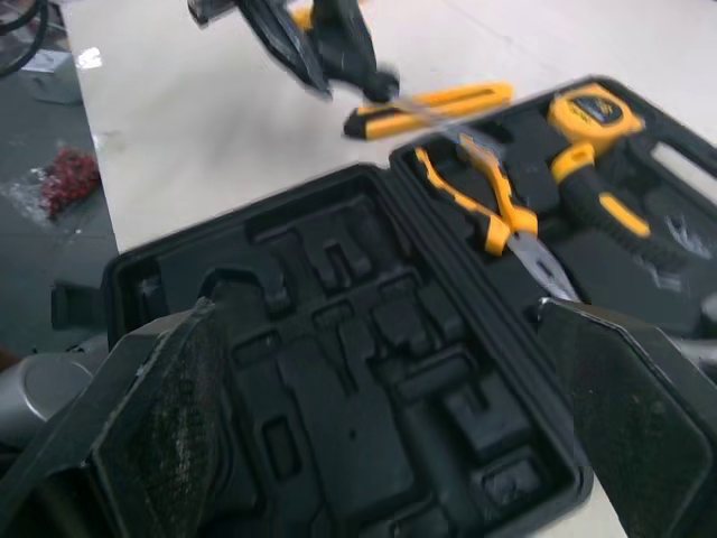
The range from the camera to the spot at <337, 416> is 22.1 cm.
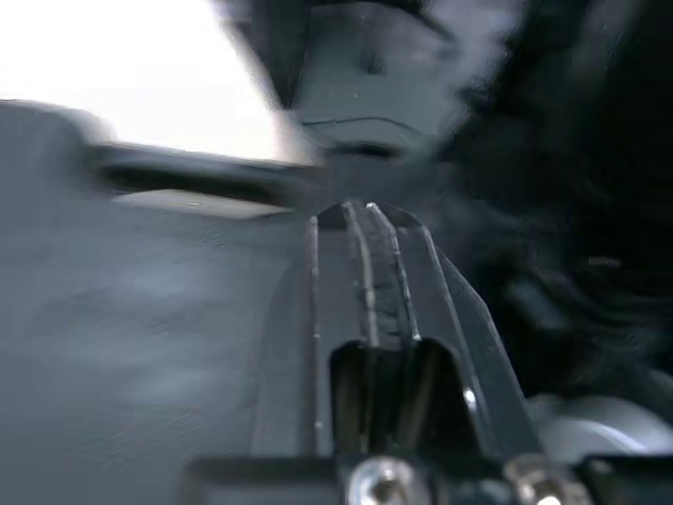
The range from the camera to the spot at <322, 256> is 6.9 cm.
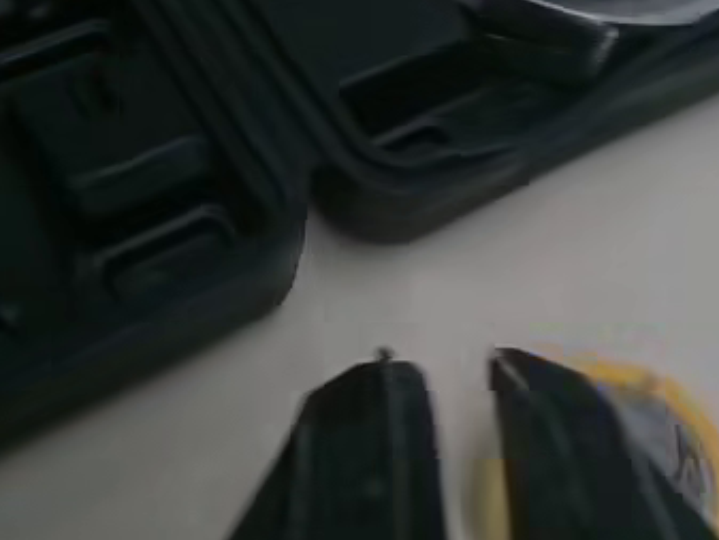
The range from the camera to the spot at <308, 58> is 18.4 cm.
